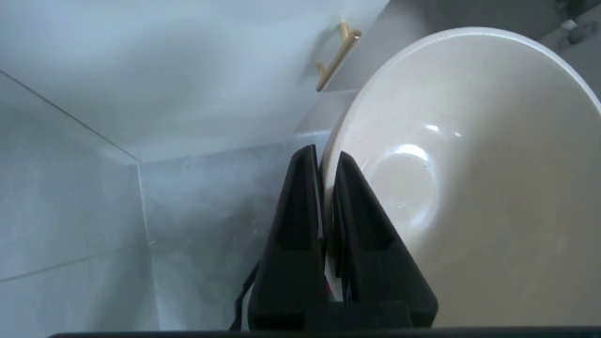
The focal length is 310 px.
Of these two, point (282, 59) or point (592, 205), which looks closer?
point (592, 205)

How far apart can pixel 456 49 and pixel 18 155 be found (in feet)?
1.357

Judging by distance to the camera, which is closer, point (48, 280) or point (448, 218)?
point (448, 218)

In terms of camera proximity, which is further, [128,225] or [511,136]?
[128,225]

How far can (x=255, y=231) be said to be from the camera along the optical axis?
920 mm

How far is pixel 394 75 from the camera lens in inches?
5.18

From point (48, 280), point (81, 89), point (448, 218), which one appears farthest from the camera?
point (48, 280)

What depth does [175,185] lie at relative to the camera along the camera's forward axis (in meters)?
0.876

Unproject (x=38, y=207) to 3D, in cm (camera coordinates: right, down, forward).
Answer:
(-31.2, 4.2, 36.4)

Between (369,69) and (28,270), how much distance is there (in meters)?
0.601

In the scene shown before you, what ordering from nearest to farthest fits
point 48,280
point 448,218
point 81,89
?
point 448,218 < point 81,89 < point 48,280

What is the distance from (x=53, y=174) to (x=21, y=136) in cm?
8.2

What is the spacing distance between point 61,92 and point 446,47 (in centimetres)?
32.3

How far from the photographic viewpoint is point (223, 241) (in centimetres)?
89.6

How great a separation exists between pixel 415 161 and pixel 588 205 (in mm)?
75

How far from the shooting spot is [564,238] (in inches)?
5.49

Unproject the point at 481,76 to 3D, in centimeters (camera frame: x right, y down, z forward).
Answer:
(8.4, -4.4, 14.0)

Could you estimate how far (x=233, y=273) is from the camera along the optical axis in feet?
2.940

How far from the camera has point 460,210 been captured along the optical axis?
0.170 m

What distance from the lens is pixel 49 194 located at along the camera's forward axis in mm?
385

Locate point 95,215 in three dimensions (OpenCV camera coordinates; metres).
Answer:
(-0.359, 0.076, 0.538)

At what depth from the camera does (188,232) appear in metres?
0.874

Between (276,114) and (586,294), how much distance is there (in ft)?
1.619
